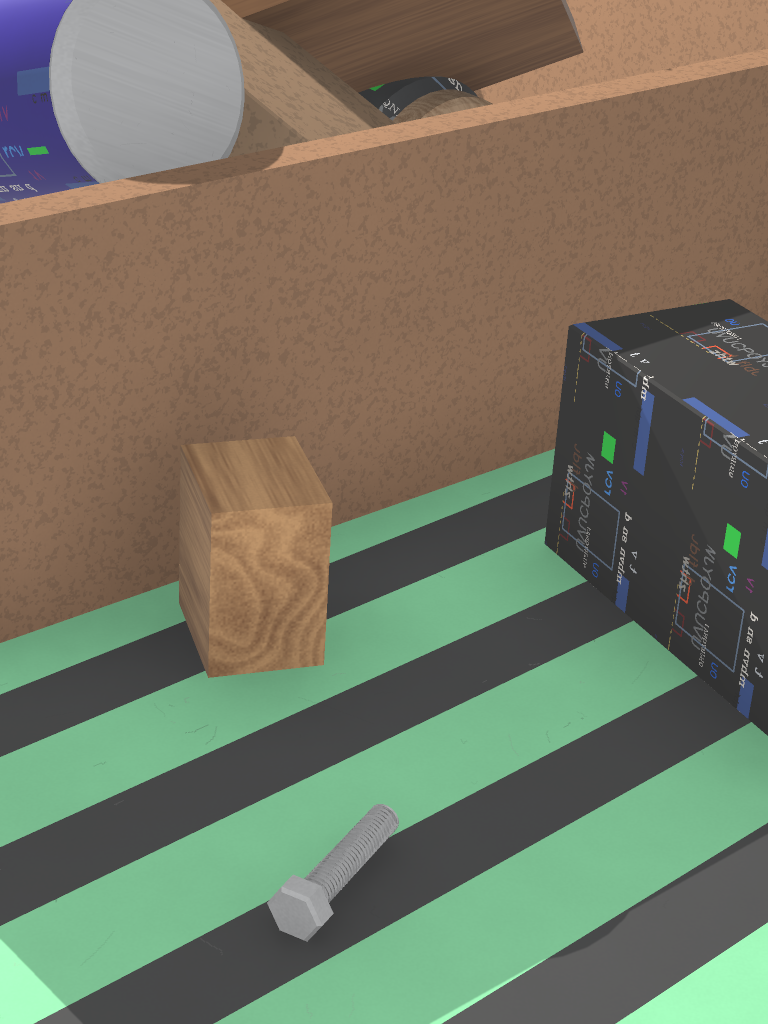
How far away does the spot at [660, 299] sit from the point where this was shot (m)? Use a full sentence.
The estimated depth of the spot at [660, 299] from the camera is 0.677m.
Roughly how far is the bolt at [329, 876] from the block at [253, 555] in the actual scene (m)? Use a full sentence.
In the real scene, the bolt at [329, 876] and the block at [253, 555] are separated by 0.103m, point to point.
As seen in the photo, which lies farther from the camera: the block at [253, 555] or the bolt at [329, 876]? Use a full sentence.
Of the block at [253, 555] and the bolt at [329, 876], the one sitting further away is the block.
